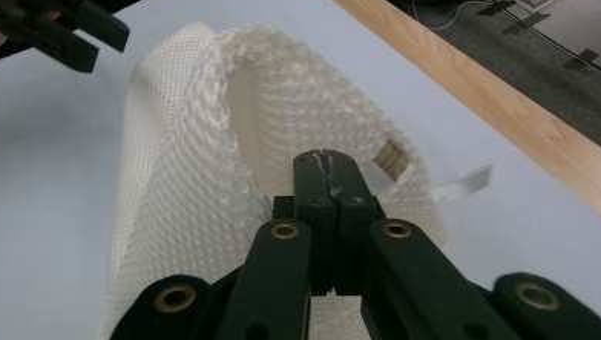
I'd like to know the distance between point (x=23, y=300) and point (x=54, y=155). (Unit: centimetres) Leave out the unit.
=> 14.5
Depth reading at point (x=397, y=55), in centimetres? Leave out the unit.
=> 37.0
Point (x=583, y=74) to point (x=574, y=285), how far, in centimetres? Leave out the unit.
=> 129.7
Which has the larger distance to the camera, point (x=494, y=261) or point (x=54, y=155)?
=> point (x=54, y=155)
Find the difference in distance from the camera, point (x=583, y=74) versus point (x=23, y=300). (Unit: centimetres) Leave out the unit.
=> 89.4
Is the gap between the camera and point (x=480, y=156) smaller than 60 cm? (Y/N)
=> Y
What's the depth of point (x=574, y=285) in this frame, in centimetres? Leave out the unit.
=> 23.6
